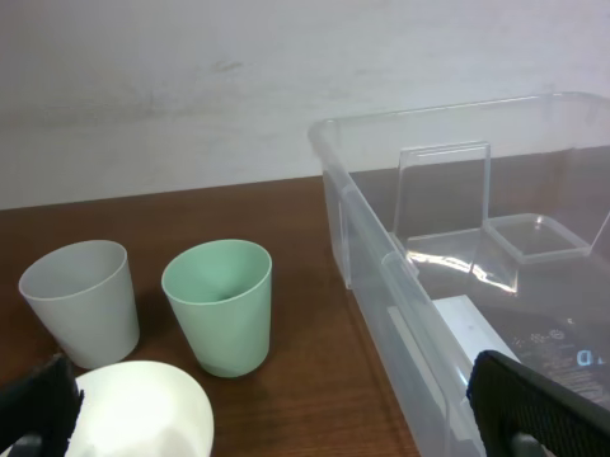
- Sweeping across the picture rightward, which of the white cup at (61,273) or the green cup at (216,278) gets touched first?
= the white cup
- Putting the green cup at (216,278) and the white cup at (61,273) in a lunchbox without changing their sideways order in the image, on which side does the white cup at (61,273) end up: right or left?
= left
- If this photo were rotated 360 degrees, which side would the white bowl at (145,414) be on, left or right?
= left
